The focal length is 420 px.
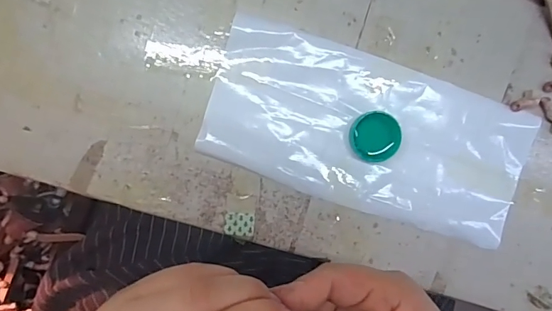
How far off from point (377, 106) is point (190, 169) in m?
0.13

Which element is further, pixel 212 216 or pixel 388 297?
pixel 212 216

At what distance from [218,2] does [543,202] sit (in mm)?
257

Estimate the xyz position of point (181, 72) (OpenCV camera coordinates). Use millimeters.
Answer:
(-58, -51, 273)

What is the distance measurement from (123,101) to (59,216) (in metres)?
0.27

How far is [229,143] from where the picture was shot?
0.27 metres

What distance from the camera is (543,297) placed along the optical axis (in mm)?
284

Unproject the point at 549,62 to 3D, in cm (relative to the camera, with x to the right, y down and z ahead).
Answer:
(18.5, -6.3, 27.3)

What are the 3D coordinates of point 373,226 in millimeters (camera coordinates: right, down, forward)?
(66, 48, 281)

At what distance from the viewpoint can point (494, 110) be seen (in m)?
0.28

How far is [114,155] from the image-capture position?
0.28 m

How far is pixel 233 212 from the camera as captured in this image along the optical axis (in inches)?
11.00

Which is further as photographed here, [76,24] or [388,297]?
[76,24]

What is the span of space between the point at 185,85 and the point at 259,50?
51mm

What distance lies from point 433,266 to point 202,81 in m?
0.20

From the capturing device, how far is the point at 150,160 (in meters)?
0.28

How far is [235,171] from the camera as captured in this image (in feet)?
0.91

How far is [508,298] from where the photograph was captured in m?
0.28

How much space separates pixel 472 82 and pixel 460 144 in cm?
4.2

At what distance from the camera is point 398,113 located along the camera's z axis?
0.28 meters
